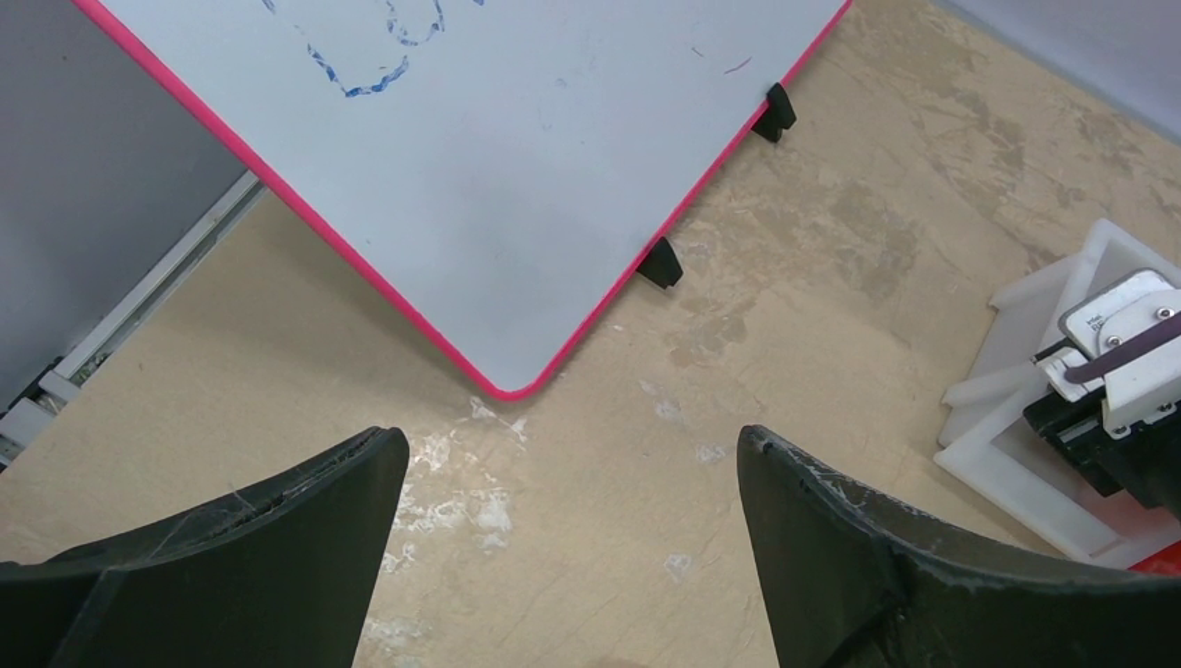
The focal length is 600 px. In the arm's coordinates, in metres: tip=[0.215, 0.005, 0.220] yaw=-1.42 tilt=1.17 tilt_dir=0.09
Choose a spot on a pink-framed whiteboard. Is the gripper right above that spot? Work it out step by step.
Pink-framed whiteboard: at (489, 138)
Spot straight below the gripper: (530, 501)
Error right in the image ≈ -0.031 m
Error up in the image ≈ 0.162 m
Image right, in the arm's axes = (cos(yaw), sin(yaw)) = (cos(-1.42), sin(-1.42)) = (0.150, -0.989)
Image up, in the arm's axes = (-sin(yaw), cos(yaw)) = (0.989, 0.150)
Move = error right × image right + error up × image up = -0.031 × (0.150, -0.989) + 0.162 × (0.989, 0.150) = (0.156, 0.055) m
Target = tip + move = (0.215, 0.005) + (0.156, 0.055) = (0.371, 0.060) m
Length of the move = √(0.156² + 0.055²) = 0.165 m
Lined up (within 0.02 m)? 0.165 ≥ 0.02, so no
